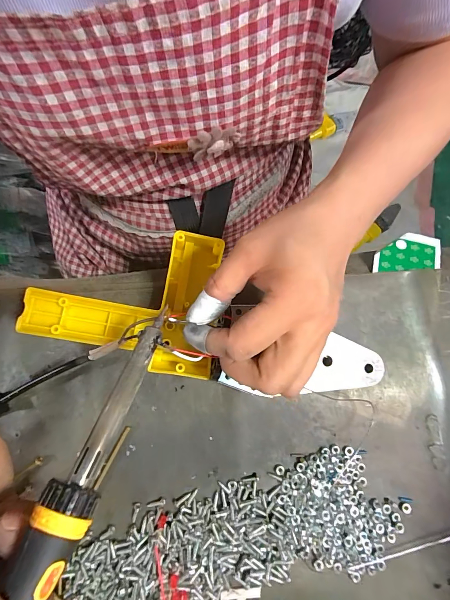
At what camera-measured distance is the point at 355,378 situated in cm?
25.0

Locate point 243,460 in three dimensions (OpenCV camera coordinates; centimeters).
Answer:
(1.6, 13.2, 24.9)

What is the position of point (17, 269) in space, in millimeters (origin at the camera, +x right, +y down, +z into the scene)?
(-661, -98, 959)

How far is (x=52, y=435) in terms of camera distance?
0.802ft

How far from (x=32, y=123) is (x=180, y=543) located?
30.6cm

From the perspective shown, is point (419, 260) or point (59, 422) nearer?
point (59, 422)

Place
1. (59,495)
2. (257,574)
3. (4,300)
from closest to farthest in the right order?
(59,495) → (257,574) → (4,300)

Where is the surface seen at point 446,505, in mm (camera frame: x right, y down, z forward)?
(181, 168, 246)

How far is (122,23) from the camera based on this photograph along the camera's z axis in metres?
0.143

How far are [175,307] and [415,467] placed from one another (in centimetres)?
24.1

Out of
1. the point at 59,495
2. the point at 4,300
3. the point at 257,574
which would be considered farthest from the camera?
the point at 4,300

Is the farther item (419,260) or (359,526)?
(419,260)

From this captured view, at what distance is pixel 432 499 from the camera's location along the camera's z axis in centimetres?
24.7

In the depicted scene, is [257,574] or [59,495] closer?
[59,495]

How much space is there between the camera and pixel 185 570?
22.1 cm

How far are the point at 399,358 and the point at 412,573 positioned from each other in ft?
0.552

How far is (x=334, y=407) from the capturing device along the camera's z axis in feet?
0.836

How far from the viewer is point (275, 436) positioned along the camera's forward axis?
0.252 metres

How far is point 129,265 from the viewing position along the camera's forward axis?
0.396 meters

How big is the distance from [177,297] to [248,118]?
14.4cm

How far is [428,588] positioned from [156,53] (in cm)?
41.6

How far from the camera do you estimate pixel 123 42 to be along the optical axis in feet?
0.498

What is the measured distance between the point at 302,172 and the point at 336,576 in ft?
1.348
